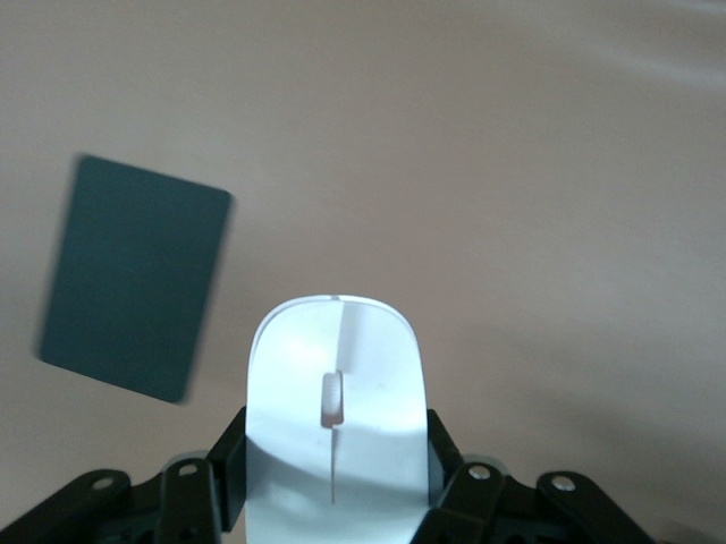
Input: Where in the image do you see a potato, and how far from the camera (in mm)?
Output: I can't answer that: there isn't a potato in the photo.
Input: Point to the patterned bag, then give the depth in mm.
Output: I can't answer that: there isn't a patterned bag in the photo.
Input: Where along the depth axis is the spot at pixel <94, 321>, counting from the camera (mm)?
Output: 421 millimetres
